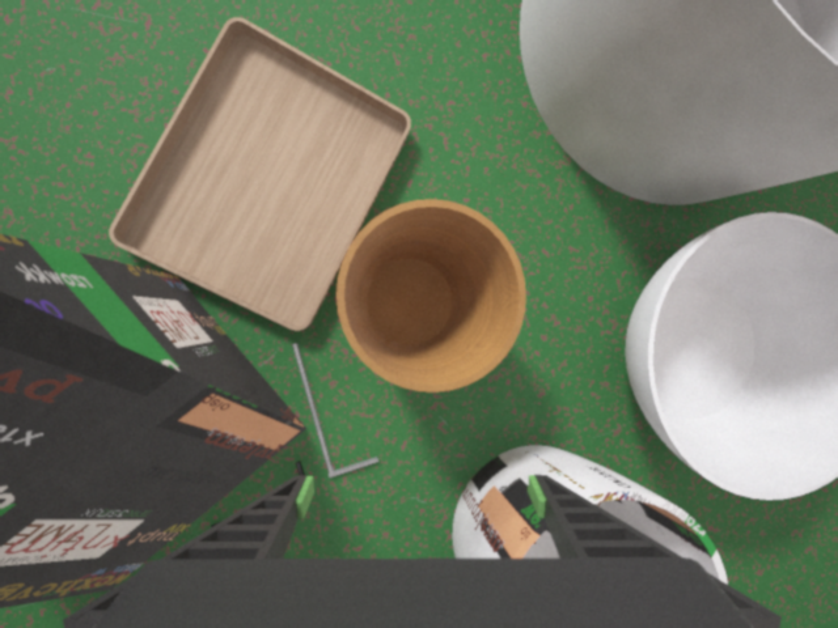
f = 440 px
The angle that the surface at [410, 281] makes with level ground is 0°.
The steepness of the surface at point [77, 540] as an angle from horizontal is 58°.
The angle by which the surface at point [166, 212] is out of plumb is 90°.
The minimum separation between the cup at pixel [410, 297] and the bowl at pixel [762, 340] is 7cm.
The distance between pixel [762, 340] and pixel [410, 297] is 23cm.
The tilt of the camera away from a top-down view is 9°.
